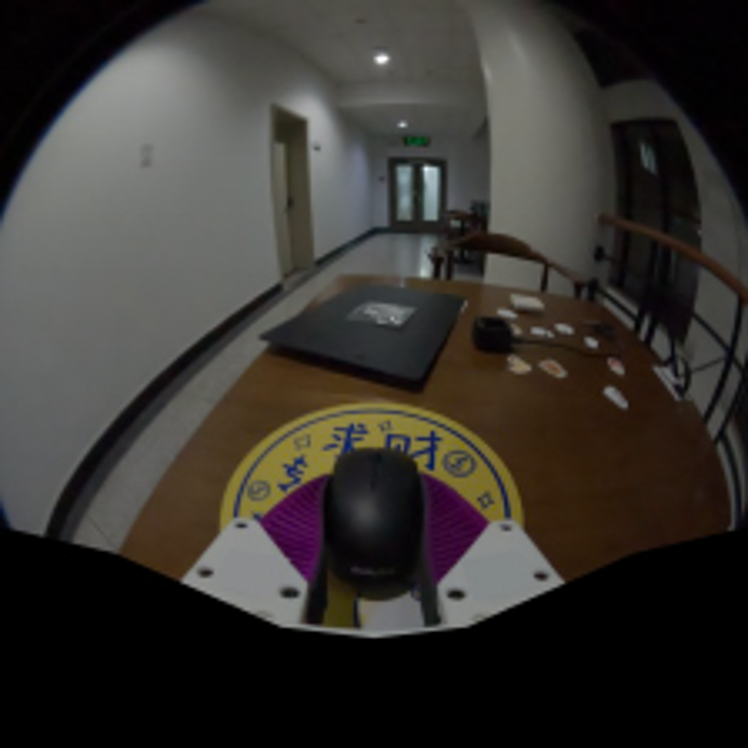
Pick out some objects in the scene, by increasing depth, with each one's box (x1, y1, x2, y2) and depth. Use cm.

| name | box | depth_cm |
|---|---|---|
| yellow round mouse pad | [220, 401, 524, 528] | 23.4 |
| small white sticker | [604, 387, 628, 411] | 28.2 |
| small white sticker | [541, 361, 568, 377] | 33.6 |
| small white sticker | [508, 354, 531, 374] | 34.4 |
| black electronic device | [474, 317, 514, 354] | 36.2 |
| black laptop | [260, 284, 464, 387] | 38.7 |
| wooden chair | [431, 234, 591, 297] | 92.5 |

